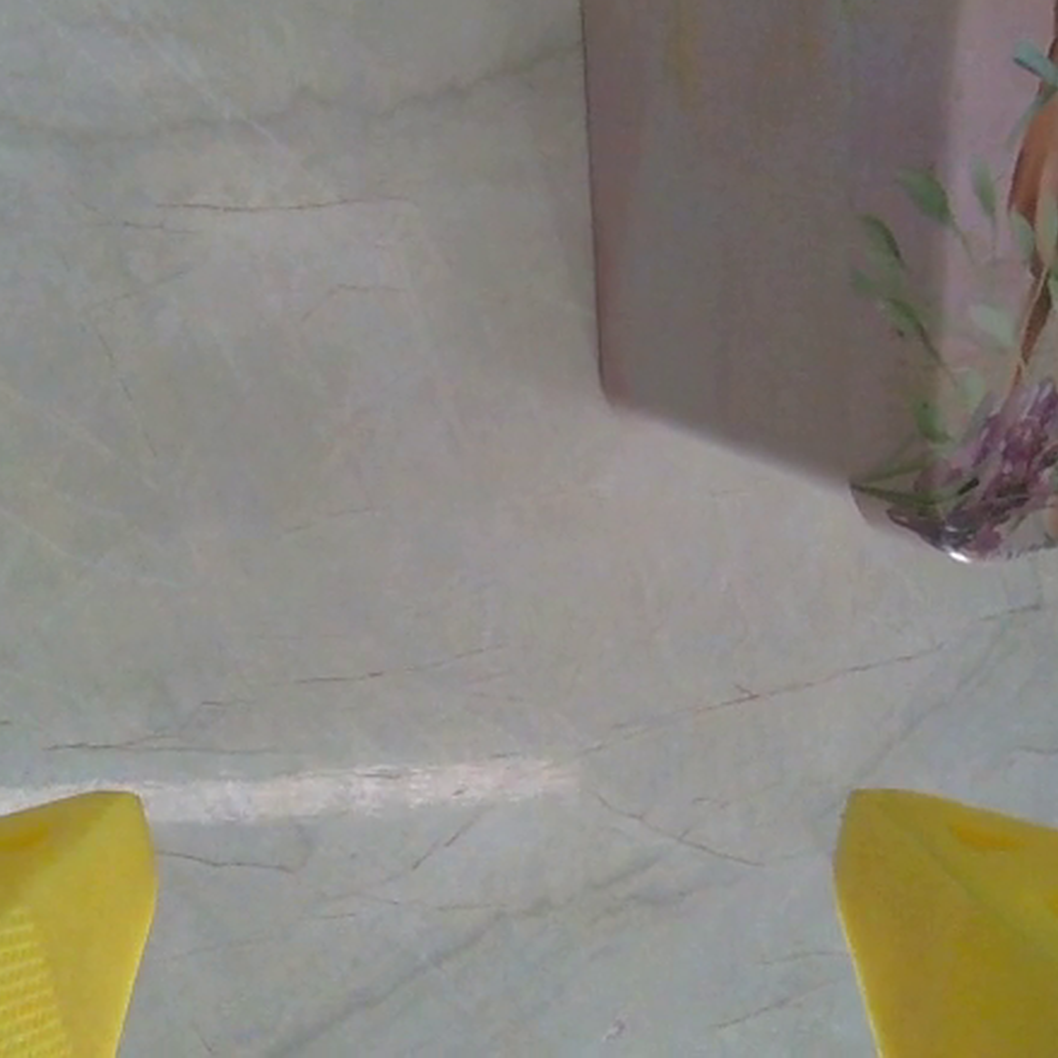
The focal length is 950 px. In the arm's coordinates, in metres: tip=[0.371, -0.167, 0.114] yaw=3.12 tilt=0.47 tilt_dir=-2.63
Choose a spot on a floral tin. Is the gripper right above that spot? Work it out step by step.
Floral tin: at (765, 171)
Where the gripper would land: (286, 571)
Gap right in the image ≈ 0.058 m
Gap up in the image ≈ 0.068 m
Image right, in the arm's axes = (cos(yaw), sin(yaw)) = (cos(3.12), sin(3.12)) = (-1.000, 0.022)
Image up, in the arm's axes = (-sin(yaw), cos(yaw)) = (-0.022, -1.000)
Move = gap right · image right + gap up · image up = 0.058 · (-1.000, 0.022) + 0.068 · (-0.022, -1.000) = (-0.059, -0.067) m
Target = tip + move = (0.371, -0.167) + (-0.059, -0.067) = (0.312, -0.234) m
Distance to move = √((-0.059)² + (-0.067)²) = 0.089 m
Lined up (within 0.02 m)? 0.089 ≥ 0.02, so no
